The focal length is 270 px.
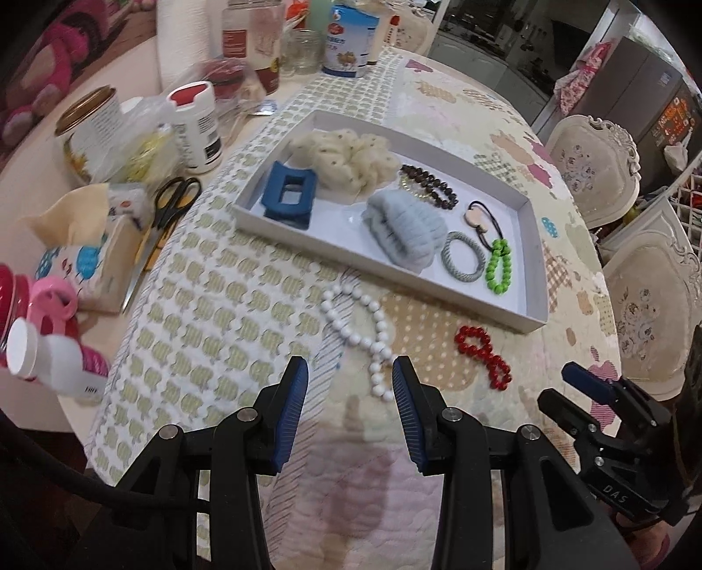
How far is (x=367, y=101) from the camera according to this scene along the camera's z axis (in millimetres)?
400

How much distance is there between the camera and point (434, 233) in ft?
0.75

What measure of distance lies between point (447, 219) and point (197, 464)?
32.0 centimetres

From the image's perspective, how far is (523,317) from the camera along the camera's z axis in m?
0.23

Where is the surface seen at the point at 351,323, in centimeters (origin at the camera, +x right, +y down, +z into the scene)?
(0.0, 2.5, 22.8)

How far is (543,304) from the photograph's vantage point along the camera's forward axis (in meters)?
0.25

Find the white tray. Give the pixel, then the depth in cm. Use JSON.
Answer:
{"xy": [532, 307], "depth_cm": 26.2}

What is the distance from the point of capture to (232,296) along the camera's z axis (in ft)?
0.71

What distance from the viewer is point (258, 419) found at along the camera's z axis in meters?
0.07

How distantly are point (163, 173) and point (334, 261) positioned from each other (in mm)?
230

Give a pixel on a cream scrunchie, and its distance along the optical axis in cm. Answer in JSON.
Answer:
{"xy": [340, 156], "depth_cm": 25.8}

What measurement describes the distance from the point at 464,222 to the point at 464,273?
8.0cm

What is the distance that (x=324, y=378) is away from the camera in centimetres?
20.5

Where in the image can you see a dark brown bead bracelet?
(432, 184)

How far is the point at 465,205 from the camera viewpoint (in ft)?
1.04

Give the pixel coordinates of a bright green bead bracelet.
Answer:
(498,262)

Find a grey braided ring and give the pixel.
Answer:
(464,257)

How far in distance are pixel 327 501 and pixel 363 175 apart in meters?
0.31

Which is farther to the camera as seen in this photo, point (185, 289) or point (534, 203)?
point (534, 203)

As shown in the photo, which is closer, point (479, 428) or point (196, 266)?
point (479, 428)

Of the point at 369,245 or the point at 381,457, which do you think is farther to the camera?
the point at 369,245

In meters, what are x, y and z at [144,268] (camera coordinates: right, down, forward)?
(-0.202, -0.025, 0.206)
